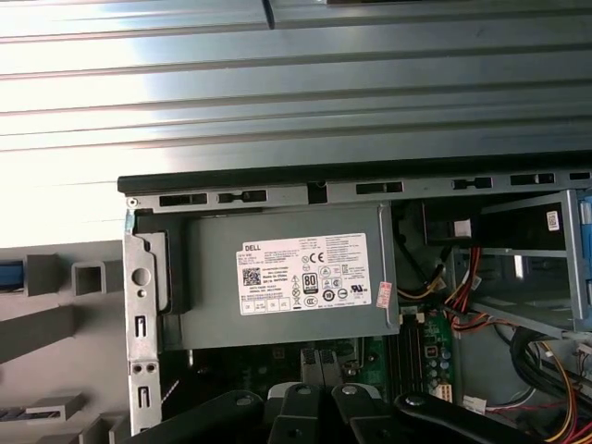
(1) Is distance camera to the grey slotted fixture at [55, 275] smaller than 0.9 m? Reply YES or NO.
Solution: YES
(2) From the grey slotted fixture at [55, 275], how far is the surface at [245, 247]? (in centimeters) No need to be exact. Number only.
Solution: 26
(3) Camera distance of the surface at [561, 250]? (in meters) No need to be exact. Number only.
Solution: 0.23
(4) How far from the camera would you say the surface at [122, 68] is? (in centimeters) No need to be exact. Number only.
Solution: 38
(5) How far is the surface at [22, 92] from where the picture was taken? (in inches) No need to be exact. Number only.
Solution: 15
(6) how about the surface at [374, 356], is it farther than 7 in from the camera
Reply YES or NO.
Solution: YES
